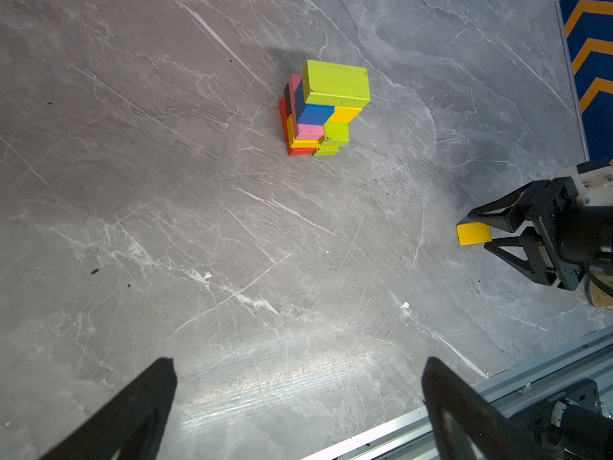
* **gripper-frame up/down to the tower:** 0.07 meters up
* **fingertip plane to the tower:** 0.20 meters
* **the loose yellow block left-right relation to gripper:** right
* **axial distance tip to the loose yellow block:** 0.26 meters
* **the tower side relative to gripper (left/right):** right
